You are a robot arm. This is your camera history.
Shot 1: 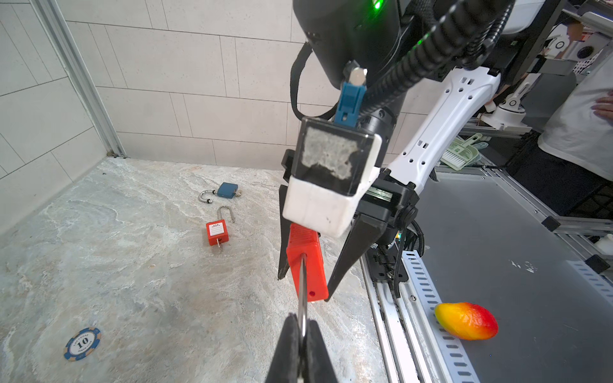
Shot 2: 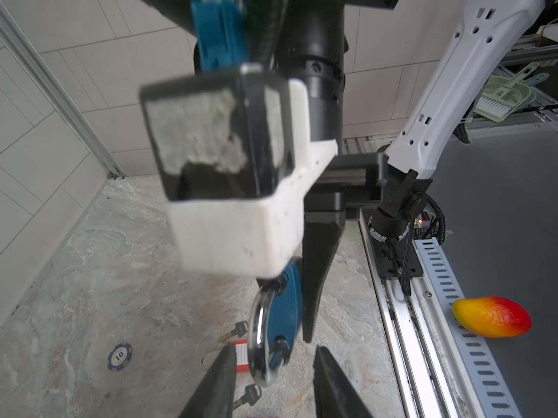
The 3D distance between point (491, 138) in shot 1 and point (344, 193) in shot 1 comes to 131.1 cm.
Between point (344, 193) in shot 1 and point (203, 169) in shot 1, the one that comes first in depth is point (344, 193) in shot 1.
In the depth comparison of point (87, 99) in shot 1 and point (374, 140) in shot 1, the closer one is point (374, 140) in shot 1.
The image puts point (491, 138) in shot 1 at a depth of 100.3 cm.
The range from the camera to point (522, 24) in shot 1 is 26.6 cm.
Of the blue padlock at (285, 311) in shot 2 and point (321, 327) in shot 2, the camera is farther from point (321, 327) in shot 2.
